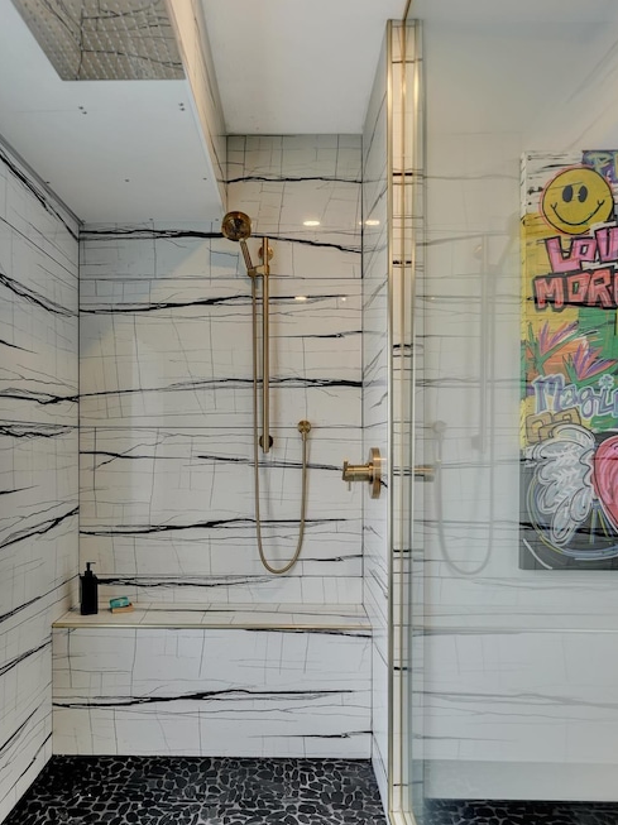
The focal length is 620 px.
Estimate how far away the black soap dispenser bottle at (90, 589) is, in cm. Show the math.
Edges: (88, 562), (88, 616)
True size ≈ 20.4 cm
Size in pixels = 616 - 562 = 54 px
Depth = focal length · true size / size in pixels = 620 · 20.4 / 54 = 234.2 cm
